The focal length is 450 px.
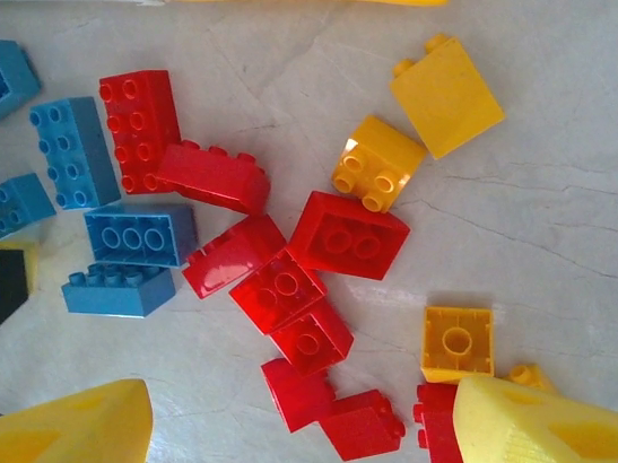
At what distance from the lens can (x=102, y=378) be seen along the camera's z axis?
1.123 feet

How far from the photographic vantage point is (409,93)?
186 mm

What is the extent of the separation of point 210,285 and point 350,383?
10.3 cm

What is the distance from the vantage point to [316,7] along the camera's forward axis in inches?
7.94

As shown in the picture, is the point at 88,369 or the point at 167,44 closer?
the point at 167,44

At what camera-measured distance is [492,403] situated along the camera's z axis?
0.254ft

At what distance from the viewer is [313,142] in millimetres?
223

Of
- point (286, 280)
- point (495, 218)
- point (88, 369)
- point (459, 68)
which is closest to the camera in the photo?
point (459, 68)

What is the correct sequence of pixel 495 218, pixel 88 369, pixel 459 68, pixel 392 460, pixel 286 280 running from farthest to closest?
pixel 88 369
pixel 392 460
pixel 286 280
pixel 495 218
pixel 459 68

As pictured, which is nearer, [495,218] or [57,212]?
[495,218]

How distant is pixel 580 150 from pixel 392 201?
0.079 m

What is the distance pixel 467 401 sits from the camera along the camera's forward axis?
3.45 inches

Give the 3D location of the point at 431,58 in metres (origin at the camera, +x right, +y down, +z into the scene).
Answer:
(0.049, -0.070, 0.179)

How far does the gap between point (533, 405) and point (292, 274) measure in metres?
0.158

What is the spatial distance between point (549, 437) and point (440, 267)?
160 millimetres

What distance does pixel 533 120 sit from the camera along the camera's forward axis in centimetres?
18.8

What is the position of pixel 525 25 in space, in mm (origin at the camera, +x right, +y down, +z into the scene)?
(86, -82, 178)

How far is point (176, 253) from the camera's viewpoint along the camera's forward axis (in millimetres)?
243

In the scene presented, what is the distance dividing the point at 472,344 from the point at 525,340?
3.1 cm

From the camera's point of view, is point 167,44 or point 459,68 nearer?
point 459,68

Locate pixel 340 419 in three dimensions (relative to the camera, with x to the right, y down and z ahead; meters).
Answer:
(0.018, 0.108, 0.255)

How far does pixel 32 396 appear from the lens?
0.384 m

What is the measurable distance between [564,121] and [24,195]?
30.7cm
